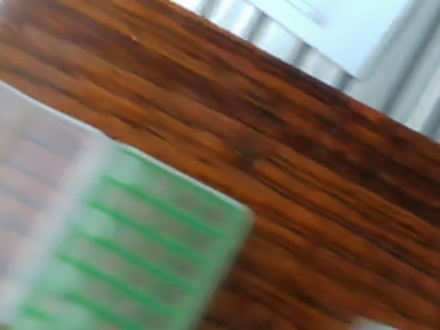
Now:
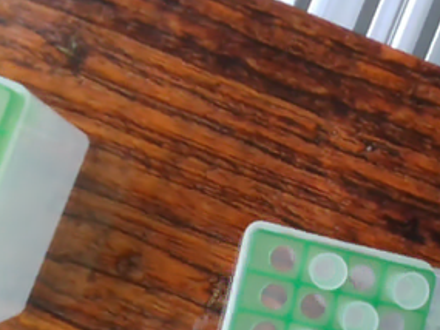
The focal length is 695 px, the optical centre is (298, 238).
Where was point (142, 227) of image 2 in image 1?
[279, 301]
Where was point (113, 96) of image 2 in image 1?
[271, 193]
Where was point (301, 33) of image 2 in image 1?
[430, 158]
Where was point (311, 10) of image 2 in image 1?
[438, 140]
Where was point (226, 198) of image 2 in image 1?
[349, 285]
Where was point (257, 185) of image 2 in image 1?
[376, 278]
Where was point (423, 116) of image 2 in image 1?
out of view
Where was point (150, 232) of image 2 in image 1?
[285, 305]
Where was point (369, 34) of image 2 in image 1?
out of view
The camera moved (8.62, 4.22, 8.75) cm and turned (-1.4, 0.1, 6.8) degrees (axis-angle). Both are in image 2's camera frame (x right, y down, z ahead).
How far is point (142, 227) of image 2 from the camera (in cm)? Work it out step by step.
Same point in image 1: (279, 301)
Lens distortion: small
With the camera's turn undone = (279, 301) rotated by (1.4, -0.1, -6.8) degrees = (284, 286)
Shift in x = 284 − 142 = 142 px
Pixels from centre = 284 − 298 = -14 px
Depth = (focal length × move right − pixels from centre × move ahead) / shift = (695 × 8.62 − (-14) × 8.75) / 142 = (5990.9 − (-122.5)) / 142 = 6113.4 / 142 = 43.1 cm
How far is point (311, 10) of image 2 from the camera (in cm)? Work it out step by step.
Same point in image 1: (438, 140)
Lens distortion: small
With the camera's turn undone = (438, 140) rotated by (1.4, -0.1, -6.8) degrees = (424, 107)
Shift in x = 424 − 311 = 113 px
Pixels from centre = 424 − 298 = 126 px
Depth = (focal length × move right − pixels from centre × move ahead) / shift = (695 × 8.62 − 126 × 8.75) / 113 = (5990.9 − 1102.5) / 113 = 4888.4 / 113 = 43.3 cm
